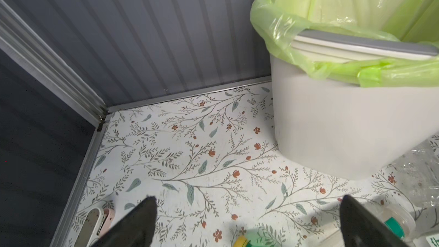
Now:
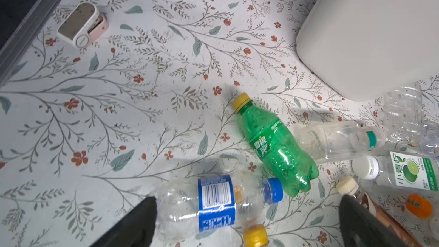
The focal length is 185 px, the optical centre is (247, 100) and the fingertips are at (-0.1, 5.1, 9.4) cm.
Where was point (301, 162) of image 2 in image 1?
out of view
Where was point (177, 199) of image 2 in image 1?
out of view
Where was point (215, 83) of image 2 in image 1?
[214, 227]
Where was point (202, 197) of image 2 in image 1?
out of view
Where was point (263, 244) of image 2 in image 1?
out of view
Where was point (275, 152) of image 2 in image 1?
out of view
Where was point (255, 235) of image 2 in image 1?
out of view
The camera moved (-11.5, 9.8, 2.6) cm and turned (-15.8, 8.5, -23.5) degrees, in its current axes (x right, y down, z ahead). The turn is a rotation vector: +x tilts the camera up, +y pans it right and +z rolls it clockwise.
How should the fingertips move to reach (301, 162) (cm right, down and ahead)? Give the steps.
In image 1: out of view, so can't triangulate
Estimated depth ≈ 26.0 cm
Right of the camera ≈ 7.6 cm
Down from the camera ≈ 8.1 cm
From the fingertips = (right, down, depth) - fingertips = (7.6, 8.1, 26.0) - (-0.1, 5.1, 9.4) = (7.7, 3.0, 16.6) cm
Would closing now pinch that exact spot? no
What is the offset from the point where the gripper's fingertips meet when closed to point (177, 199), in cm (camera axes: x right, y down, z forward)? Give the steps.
In image 1: out of view, so can't triangulate
Estimated depth ≈ 21.2 cm
Right of the camera ≈ -8.0 cm
Down from the camera ≈ 10.5 cm
From the fingertips = (right, down, depth) - fingertips = (-8.0, 10.5, 21.2) - (-0.1, 5.1, 9.4) = (-7.9, 5.4, 11.8) cm
Would closing now pinch that exact spot? no
